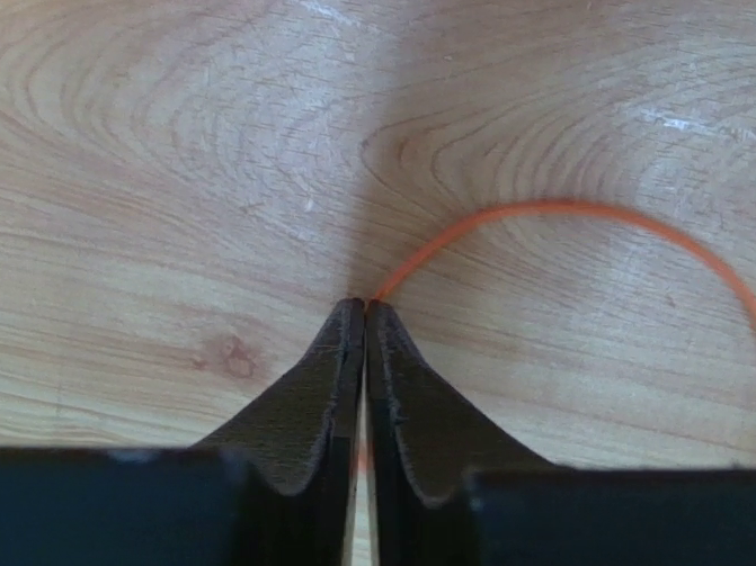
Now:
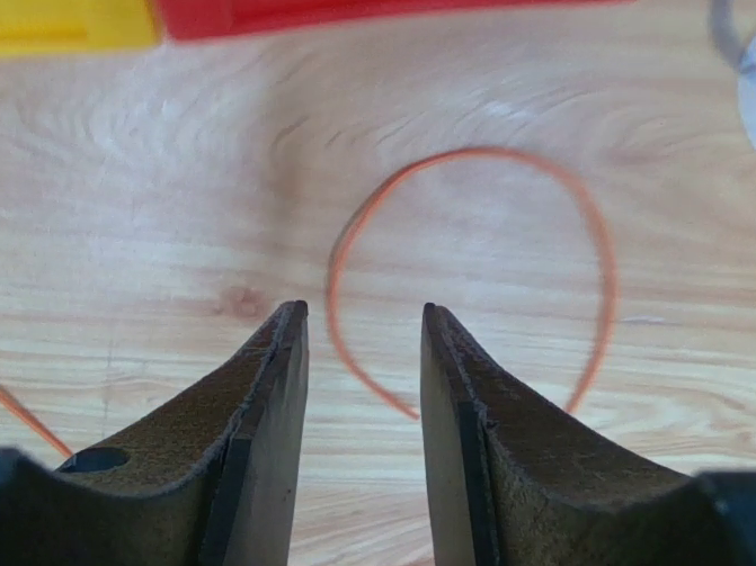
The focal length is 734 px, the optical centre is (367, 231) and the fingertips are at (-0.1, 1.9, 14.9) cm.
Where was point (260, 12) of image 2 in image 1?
out of view
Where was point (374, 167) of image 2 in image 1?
[432, 187]
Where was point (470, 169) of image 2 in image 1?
[584, 216]
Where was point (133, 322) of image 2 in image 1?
[88, 363]
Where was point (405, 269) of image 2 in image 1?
[466, 340]
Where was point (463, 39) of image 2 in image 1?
out of view
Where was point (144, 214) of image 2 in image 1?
[104, 221]
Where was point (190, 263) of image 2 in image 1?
[163, 296]
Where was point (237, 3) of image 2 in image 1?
out of view
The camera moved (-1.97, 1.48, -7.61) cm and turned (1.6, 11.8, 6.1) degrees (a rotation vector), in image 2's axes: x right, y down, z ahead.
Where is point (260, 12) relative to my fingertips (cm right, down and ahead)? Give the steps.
In image 1: out of view, so can't triangulate
Depth by eye ~ 16.8 cm
Right of the camera = (x - centre x) * depth / focal length = (260 - 367) * 16.8 / 734 = -2.4 cm
Down from the camera = (y - centre y) * depth / focal length = (12 - 231) * 16.8 / 734 = -5.0 cm
From the fingertips = (right, down, depth) - fingertips = (-2.4, -5.0, 16.8) - (-0.1, 1.9, 14.9) = (-2.3, -6.9, 1.9) cm
Between the fingers? no
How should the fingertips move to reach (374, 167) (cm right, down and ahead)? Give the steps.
In image 1: (432, 187)
Lens distortion: small
Corrected for the turn = (432, 187) rotated by (-1.6, -11.8, -6.1) degrees = (277, 209)
Shift in x = 277 - 374 = -97 px
Pixels from centre = 277 - 367 = -90 px
Depth = (focal length * move right - pixels from centre * move ahead) / shift = (734 * (-1.97) - (-90) * (-7.61)) / (-97) = (-1445.98 - 684.9) / (-97) = -2130.88 / (-97) = 22.0 cm
Right of the camera = (x - centre x) * depth / focal length = (374 - 367) * 22.0 / 734 = 0.2 cm
Down from the camera = (y - centre y) * depth / focal length = (167 - 231) * 22.0 / 734 = -1.9 cm
From the fingertips = (right, down, depth) - fingertips = (0.2, -1.9, 22.0) - (-0.1, 1.9, 14.9) = (0.3, -3.8, 7.1) cm
Between the fingers? no
